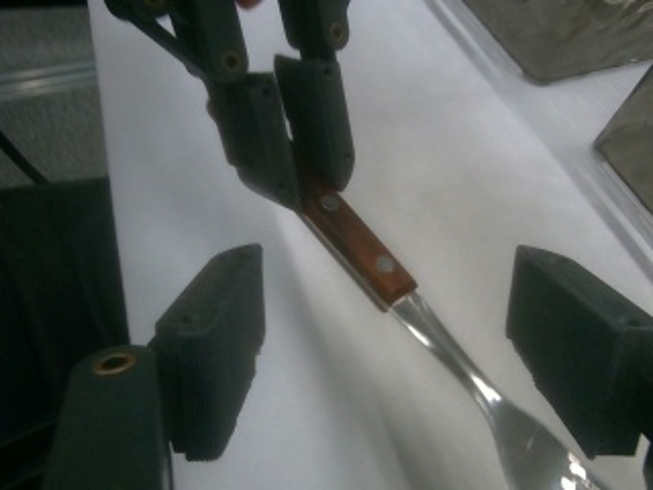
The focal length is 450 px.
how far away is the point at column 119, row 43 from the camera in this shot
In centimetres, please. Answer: 25.9 centimetres
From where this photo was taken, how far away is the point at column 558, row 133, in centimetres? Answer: 24.1 centimetres
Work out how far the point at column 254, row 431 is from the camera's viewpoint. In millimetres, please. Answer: 156 millimetres
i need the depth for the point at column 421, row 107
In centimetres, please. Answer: 24.6 centimetres
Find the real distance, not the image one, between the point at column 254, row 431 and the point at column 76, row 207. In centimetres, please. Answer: 20.5 centimetres
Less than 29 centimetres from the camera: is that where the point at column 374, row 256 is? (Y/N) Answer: Y
